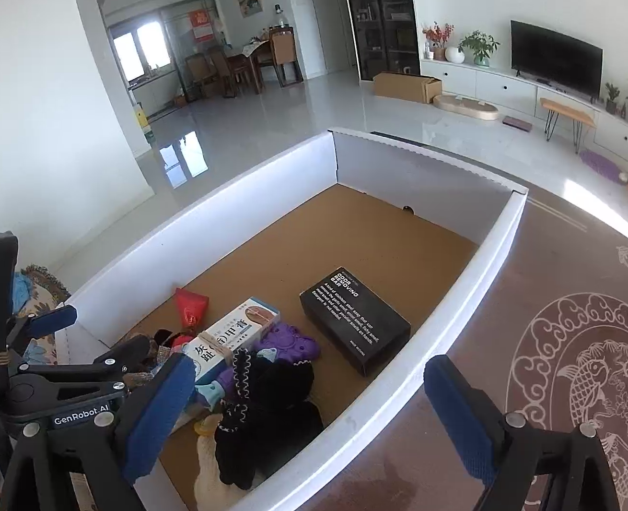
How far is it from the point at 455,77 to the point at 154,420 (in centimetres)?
307.8

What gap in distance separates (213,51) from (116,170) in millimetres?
3473

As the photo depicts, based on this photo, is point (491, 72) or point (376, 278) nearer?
point (376, 278)

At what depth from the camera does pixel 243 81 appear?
3.79 m

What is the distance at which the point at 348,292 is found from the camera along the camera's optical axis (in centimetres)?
28.7

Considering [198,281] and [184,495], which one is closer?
[184,495]

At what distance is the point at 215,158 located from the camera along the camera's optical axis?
214.0cm

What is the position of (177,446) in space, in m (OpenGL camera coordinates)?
(-0.132, -0.182, -0.217)

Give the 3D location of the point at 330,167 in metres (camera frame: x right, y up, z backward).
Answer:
(0.027, 0.143, -0.464)

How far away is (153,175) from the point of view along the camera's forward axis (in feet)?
7.25

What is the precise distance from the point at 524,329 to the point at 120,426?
0.34 metres

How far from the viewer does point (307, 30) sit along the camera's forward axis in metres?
3.31

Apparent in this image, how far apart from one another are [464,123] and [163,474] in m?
2.52

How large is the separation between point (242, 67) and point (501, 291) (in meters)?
4.31

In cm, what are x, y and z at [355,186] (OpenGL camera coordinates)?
(6.7, 11.1, -46.5)

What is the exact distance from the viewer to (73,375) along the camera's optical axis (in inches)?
5.02

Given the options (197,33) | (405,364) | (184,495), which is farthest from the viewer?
(197,33)

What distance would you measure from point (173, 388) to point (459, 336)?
26.3 centimetres

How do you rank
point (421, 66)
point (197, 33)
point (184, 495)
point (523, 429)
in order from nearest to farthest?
point (523, 429)
point (184, 495)
point (421, 66)
point (197, 33)

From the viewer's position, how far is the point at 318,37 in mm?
3454

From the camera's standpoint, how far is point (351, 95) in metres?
2.79

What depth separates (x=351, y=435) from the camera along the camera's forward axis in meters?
0.13

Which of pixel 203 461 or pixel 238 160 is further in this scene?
pixel 238 160
